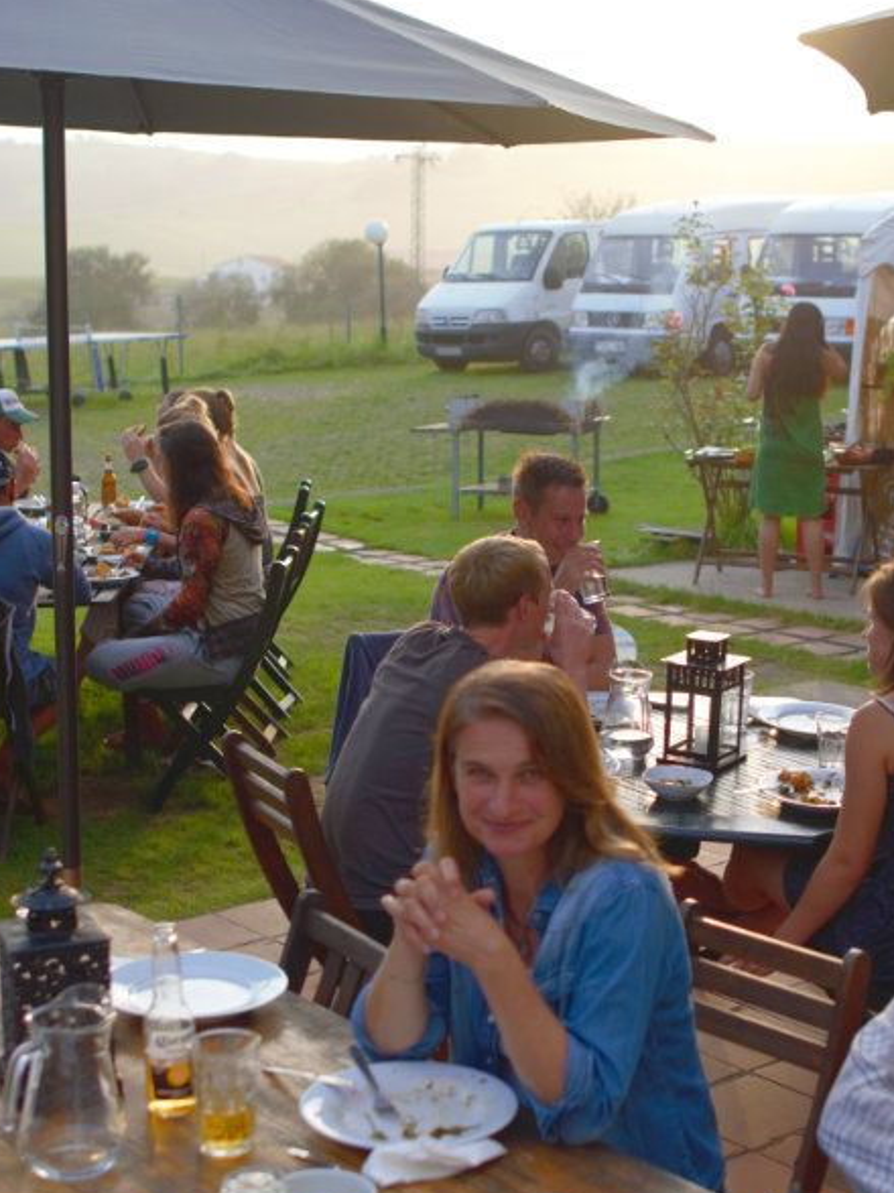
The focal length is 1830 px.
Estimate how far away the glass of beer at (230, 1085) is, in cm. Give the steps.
Edges: (226, 1027), (226, 1160)
Actual span ≈ 19.4 cm
Span in the image = 1160 − 1027 = 133 px
Distance from the camera = focal length × actual span / span in the image = 1830 × 19.4 / 133 = 266.9 cm
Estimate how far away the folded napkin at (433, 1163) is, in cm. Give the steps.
Edges: (362, 1168), (504, 1150)
Actual span ≈ 20.4 cm
Span in the image = √((504 − 362)² + (1168 − 1150)²) = 143 px
Distance from the camera = focal length × actual span / span in the image = 1830 × 20.4 / 143 = 261.1 cm
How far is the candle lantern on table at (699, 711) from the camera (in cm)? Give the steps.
Edges: (713, 631), (705, 770)
Actual span ≈ 36.8 cm
Span in the image = √((713 − 705)² + (770 − 631)²) = 139 px
Distance from the camera = focal length × actual span / span in the image = 1830 × 36.8 / 139 = 484.5 cm
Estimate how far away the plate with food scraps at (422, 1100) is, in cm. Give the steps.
Edges: (299, 1112), (515, 1093)
Actual span ≈ 32.8 cm
Span in the image = √((515 − 299)² + (1112 − 1093)²) = 217 px
Distance from the camera = focal length × actual span / span in the image = 1830 × 32.8 / 217 = 276.6 cm
